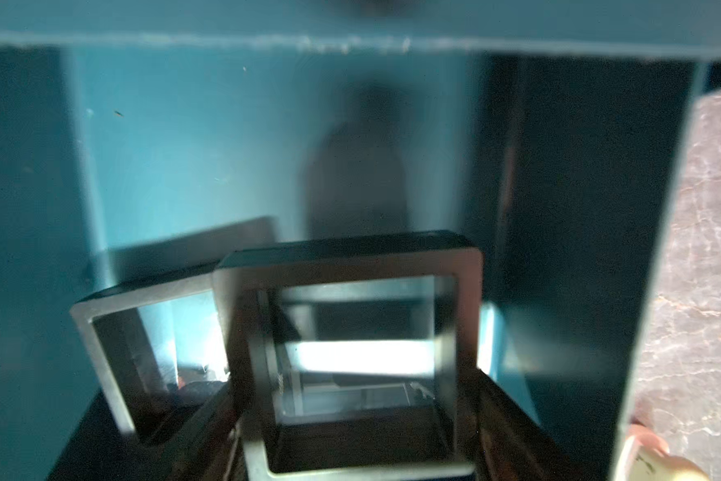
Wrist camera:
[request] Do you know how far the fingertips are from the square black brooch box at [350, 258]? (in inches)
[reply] Roughly 1.9 in.
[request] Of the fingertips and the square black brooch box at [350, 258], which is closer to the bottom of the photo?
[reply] The fingertips.
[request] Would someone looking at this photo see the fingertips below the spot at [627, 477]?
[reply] No.
